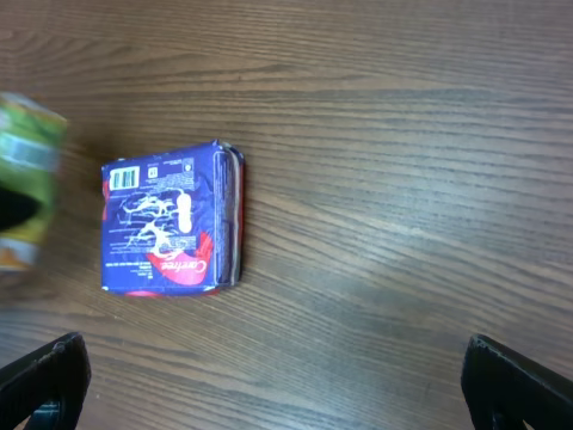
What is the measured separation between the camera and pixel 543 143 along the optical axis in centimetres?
29.9

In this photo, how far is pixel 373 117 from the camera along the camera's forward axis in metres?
0.337

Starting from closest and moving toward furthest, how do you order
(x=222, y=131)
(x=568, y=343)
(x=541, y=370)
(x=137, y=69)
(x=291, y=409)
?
(x=541, y=370), (x=568, y=343), (x=291, y=409), (x=222, y=131), (x=137, y=69)

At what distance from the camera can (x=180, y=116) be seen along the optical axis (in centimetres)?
39.1

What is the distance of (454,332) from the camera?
0.305 m

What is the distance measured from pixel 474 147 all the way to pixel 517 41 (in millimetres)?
90

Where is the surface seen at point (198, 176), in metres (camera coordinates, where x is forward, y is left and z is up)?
(0.317, 0.072, 0.032)

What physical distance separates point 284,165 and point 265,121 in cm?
4.7

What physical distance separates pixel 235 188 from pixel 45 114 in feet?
0.531

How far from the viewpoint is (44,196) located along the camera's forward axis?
12.28 inches

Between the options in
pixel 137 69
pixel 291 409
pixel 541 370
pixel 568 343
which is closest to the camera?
pixel 541 370

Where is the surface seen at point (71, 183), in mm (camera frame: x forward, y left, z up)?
(424, 242, 35)

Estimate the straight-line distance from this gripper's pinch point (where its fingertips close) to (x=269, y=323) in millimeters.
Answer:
260

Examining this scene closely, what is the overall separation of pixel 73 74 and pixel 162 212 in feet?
0.805

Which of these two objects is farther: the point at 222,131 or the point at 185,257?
the point at 222,131

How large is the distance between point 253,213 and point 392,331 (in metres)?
0.157

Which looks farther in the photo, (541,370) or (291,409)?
(291,409)

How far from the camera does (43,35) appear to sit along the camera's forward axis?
17.94 inches

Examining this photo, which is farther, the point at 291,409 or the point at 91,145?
the point at 91,145

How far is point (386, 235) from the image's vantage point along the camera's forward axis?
12.80 inches

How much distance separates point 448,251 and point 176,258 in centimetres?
21.9

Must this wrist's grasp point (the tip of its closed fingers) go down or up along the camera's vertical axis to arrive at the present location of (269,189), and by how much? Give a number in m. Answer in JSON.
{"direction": "up", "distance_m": 0.058}

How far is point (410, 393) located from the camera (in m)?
0.310

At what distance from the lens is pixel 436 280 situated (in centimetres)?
31.2

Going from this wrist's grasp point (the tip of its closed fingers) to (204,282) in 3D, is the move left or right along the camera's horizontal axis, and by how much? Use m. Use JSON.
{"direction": "left", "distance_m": 0.062}

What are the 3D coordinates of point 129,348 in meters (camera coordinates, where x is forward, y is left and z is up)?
(0.385, 0.159, -0.135)

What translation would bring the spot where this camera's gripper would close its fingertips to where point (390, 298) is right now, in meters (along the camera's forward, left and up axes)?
(0.225, -0.089, -0.034)
